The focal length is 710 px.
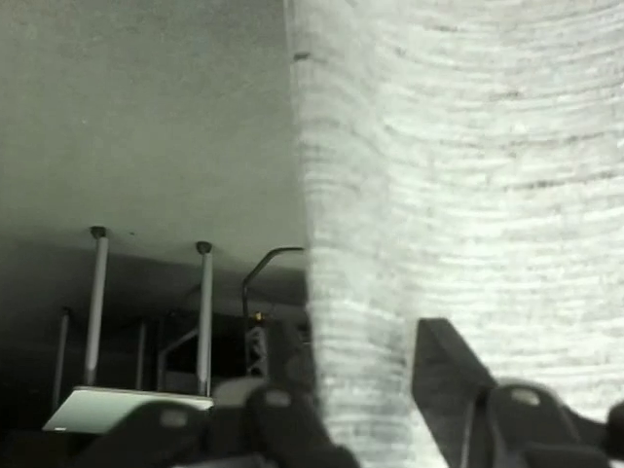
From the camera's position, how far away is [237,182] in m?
2.883

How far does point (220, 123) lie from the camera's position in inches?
98.22

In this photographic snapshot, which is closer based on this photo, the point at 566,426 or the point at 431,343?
the point at 566,426

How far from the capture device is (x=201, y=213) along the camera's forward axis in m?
3.141

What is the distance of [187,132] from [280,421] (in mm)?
2497

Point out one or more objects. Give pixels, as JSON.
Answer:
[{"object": "curtain", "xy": [570, 176]}]

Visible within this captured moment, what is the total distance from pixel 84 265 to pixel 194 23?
6.587ft

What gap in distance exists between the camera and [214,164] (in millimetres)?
2757

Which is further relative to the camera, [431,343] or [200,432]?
[431,343]

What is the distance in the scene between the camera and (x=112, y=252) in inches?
139.14

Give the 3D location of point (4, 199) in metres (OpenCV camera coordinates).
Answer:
(-1.358, -0.153, 3.032)

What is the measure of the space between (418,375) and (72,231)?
3.359 metres

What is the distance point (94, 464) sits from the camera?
10.3cm

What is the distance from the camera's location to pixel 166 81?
7.466 feet

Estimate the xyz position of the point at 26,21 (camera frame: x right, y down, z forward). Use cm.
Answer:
(-82.5, -61.5, 202.0)

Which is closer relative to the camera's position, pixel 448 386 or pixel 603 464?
pixel 603 464

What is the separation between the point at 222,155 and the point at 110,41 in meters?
0.690

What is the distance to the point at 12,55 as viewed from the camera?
215.2 centimetres
